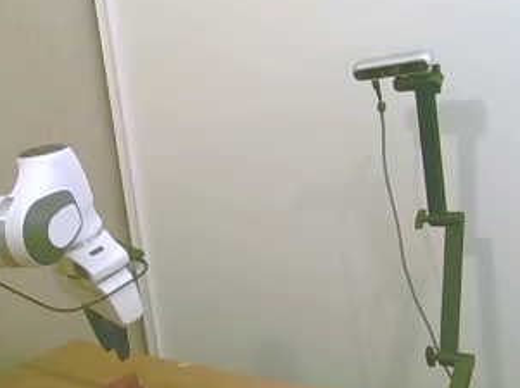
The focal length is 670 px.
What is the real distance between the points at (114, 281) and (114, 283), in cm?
0.2
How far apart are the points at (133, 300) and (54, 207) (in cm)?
18.1
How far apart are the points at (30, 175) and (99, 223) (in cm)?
12.9
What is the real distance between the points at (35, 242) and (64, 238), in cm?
4.4
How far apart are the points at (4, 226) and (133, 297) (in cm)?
20.7
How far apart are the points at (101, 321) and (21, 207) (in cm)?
28.3
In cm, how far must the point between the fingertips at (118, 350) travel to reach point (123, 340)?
4.2
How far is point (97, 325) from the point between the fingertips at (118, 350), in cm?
5.5
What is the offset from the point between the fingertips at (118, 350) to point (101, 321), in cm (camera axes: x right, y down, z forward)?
-2.5, -4.8, -1.7
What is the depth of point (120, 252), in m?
0.927
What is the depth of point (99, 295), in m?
0.959
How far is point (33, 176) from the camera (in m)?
0.861
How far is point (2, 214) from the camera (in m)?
0.837
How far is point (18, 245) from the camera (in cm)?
82.6
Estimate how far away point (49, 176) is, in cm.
86.7
